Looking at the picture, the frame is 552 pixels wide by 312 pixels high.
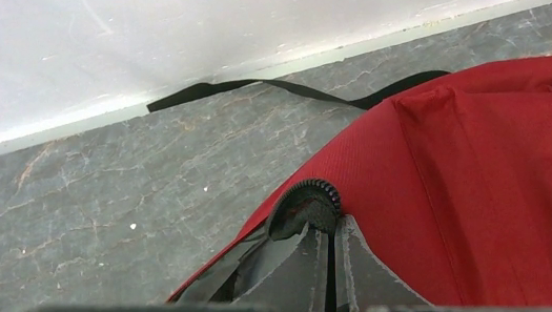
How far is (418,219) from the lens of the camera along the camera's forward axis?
1.037 feet

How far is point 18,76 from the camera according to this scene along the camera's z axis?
596 millimetres

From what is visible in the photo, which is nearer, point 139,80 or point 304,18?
point 304,18

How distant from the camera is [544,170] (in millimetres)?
328

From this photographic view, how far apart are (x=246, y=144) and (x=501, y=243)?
1.010 ft

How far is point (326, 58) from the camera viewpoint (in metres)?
0.539

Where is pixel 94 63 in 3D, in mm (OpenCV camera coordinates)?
(-213, -109, 576)

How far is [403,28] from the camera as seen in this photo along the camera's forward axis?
0.513 m

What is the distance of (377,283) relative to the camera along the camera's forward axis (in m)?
0.086

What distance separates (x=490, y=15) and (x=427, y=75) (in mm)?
99

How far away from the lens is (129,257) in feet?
1.752

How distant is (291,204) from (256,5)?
0.390 metres

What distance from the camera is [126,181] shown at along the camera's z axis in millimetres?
581

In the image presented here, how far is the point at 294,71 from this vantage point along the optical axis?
1.798ft

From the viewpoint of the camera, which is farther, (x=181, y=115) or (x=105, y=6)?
(x=181, y=115)

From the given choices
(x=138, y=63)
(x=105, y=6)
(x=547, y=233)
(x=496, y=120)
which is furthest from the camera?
(x=138, y=63)

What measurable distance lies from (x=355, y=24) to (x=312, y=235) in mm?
443

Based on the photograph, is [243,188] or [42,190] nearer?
[243,188]

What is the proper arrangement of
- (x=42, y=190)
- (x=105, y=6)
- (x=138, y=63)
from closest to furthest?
1. (x=105, y=6)
2. (x=138, y=63)
3. (x=42, y=190)

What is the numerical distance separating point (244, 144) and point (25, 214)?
0.310m

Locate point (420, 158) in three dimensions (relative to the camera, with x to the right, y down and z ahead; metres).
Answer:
(0.117, 0.002, 0.357)

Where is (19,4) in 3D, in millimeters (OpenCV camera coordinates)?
(-253, -151, 496)

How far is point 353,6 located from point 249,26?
4.67 inches
